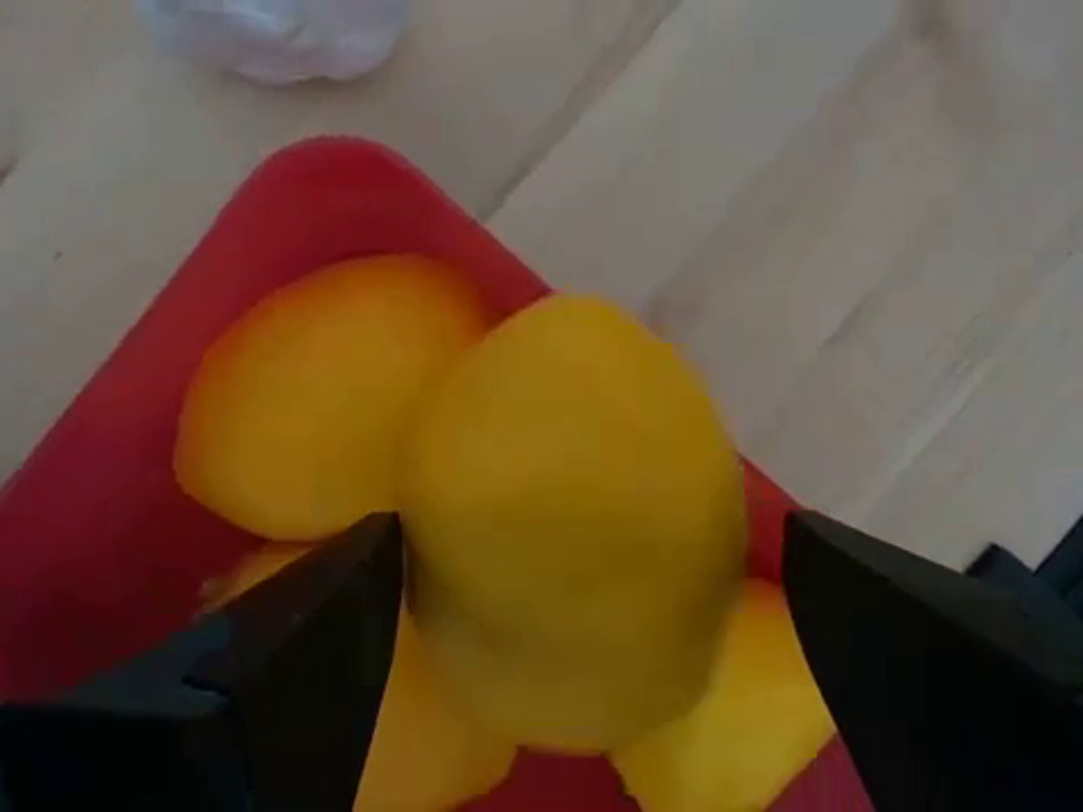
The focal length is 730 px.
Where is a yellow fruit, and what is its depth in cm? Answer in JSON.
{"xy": [569, 461], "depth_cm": 10.1}
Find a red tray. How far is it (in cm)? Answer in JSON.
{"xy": [64, 585], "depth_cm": 15.0}
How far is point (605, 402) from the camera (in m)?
0.103
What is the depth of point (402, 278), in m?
0.141
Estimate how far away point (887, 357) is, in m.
0.215
